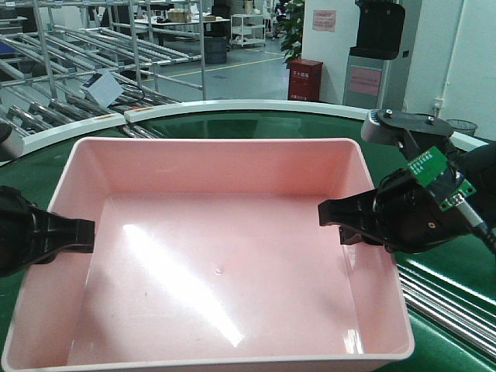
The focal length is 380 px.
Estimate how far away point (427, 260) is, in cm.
81.8
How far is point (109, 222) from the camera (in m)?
0.480
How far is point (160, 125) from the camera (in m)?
1.637
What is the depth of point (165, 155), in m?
0.447
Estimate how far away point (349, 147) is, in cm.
44.7
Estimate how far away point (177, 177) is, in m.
0.480
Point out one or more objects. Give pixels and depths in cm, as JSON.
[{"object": "pink plastic bin", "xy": [208, 253], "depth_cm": 45.6}, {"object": "grey water dispenser", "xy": [377, 74], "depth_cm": 330.4}, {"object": "green circular conveyor belt", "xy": [473, 268], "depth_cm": 78.9}, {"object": "white electrical box", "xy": [101, 86], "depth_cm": 196.9}, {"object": "metal roller rack", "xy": [56, 77], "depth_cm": 216.4}, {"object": "green circuit board", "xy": [430, 170], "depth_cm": 28.0}]
